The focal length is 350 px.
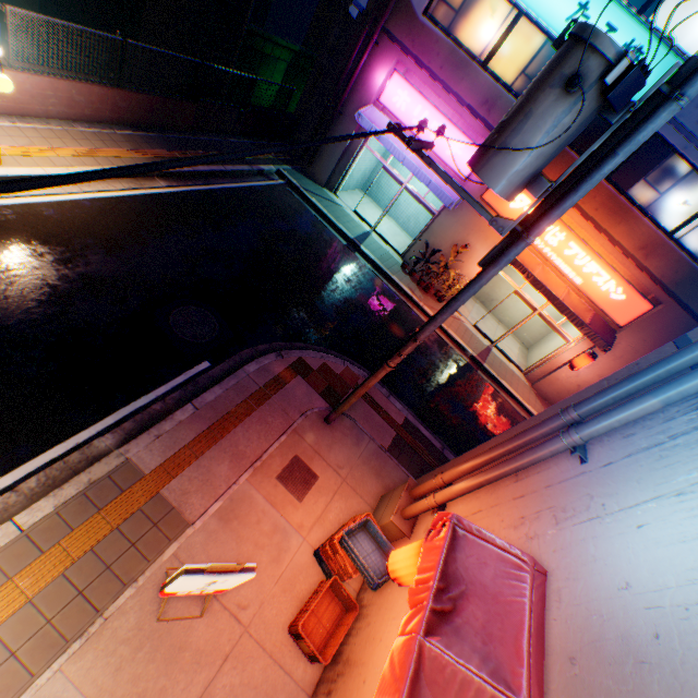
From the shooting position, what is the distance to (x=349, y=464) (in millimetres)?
7672

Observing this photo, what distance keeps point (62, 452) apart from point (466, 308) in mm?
15523

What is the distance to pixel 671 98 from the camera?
11.6 feet

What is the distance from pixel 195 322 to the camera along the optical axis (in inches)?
313

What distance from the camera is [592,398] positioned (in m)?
4.49

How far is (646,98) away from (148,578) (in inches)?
326

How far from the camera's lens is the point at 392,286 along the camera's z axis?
14258mm

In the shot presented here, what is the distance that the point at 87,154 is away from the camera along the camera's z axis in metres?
8.95

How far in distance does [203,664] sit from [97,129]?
12.6 m

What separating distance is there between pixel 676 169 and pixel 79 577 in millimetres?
17327

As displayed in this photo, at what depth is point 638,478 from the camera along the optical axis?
3.52m

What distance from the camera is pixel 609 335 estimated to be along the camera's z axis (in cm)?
1302

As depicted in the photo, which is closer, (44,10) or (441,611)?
(441,611)

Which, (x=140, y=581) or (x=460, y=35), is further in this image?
(x=460, y=35)

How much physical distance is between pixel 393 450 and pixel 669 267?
11.1 meters

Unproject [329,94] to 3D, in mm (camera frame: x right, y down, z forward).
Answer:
(-766, -10227, 14016)

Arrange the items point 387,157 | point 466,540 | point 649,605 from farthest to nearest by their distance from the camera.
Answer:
point 387,157, point 466,540, point 649,605

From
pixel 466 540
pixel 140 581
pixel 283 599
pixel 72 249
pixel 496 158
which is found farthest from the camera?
pixel 72 249

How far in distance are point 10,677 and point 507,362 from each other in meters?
16.2

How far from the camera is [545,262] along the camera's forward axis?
13492 mm

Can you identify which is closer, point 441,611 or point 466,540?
point 441,611

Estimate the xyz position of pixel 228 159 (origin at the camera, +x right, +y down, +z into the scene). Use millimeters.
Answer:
(-650, -1020, 1882)

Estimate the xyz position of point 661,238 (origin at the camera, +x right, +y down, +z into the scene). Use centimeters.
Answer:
(1008, -357, 1126)
